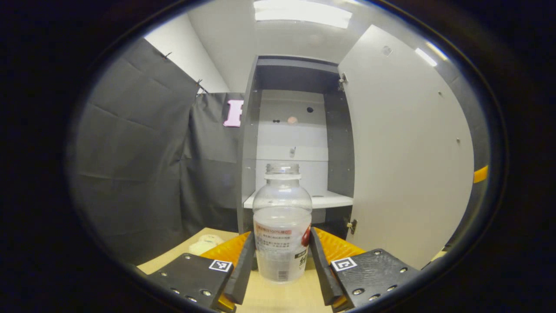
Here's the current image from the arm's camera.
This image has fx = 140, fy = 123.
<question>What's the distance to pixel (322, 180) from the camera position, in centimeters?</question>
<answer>40.0 cm</answer>
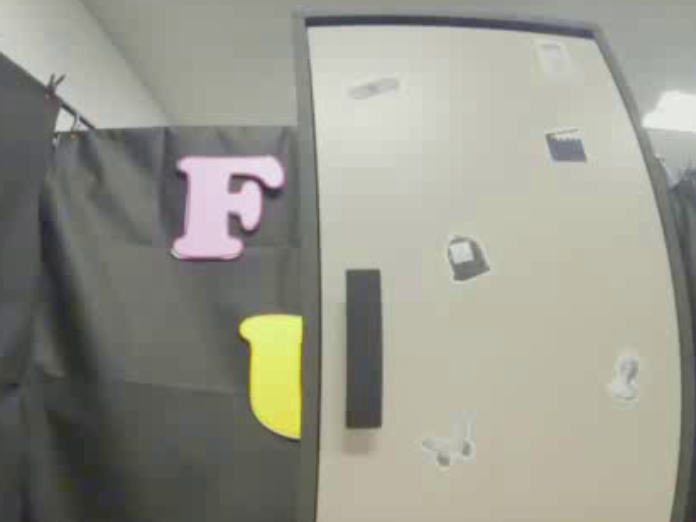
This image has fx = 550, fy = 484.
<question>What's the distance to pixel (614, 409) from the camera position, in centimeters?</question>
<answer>46.3 cm</answer>
